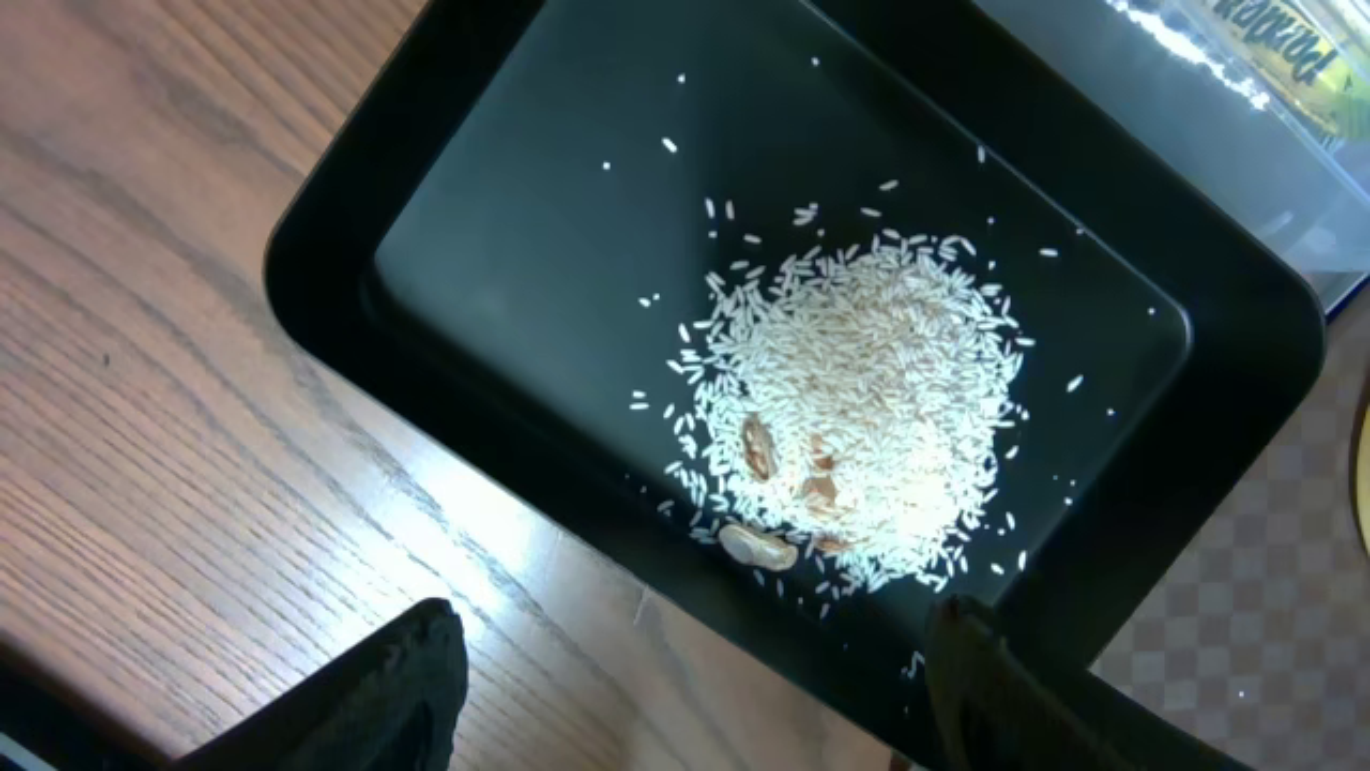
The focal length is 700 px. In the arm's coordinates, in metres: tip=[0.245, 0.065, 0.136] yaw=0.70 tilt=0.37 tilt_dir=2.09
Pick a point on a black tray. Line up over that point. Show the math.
Black tray: pixel (467, 255)
Spot straight below the gripper: (657, 444)
Error right in the picture: about -0.063 m
Error up in the picture: about 0.063 m
Picture right, in the arm's axes = (cos(yaw), sin(yaw)) = (cos(0.70), sin(0.70)) = (0.765, 0.644)
Picture up, in the arm's axes = (-sin(yaw), cos(yaw)) = (-0.644, 0.765)
Move = error right * picture right + error up * picture up = -0.063 * (0.765, 0.644) + 0.063 * (-0.644, 0.765) = (-0.089, 0.008) m
New position = tip + move = (0.245, 0.065) + (-0.089, 0.008) = (0.156, 0.073) m
Distance to move = sqrt((-0.089)^2 + 0.008^2) = 0.089 m
Lined up already (within 0.02 m)? 0.089 >= 0.02, so no
